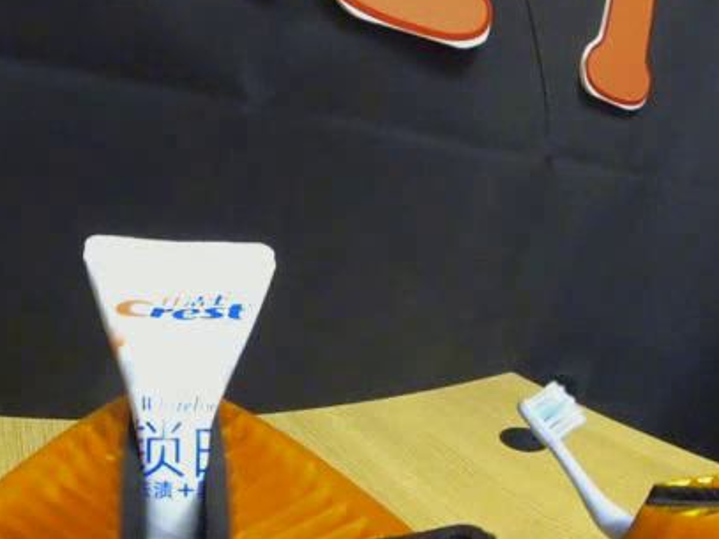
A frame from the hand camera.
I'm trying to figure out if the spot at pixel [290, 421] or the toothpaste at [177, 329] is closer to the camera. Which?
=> The toothpaste at [177, 329]
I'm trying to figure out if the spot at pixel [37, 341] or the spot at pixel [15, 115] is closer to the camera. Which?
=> The spot at pixel [15, 115]
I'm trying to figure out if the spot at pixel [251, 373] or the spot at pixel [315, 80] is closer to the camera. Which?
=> The spot at pixel [315, 80]
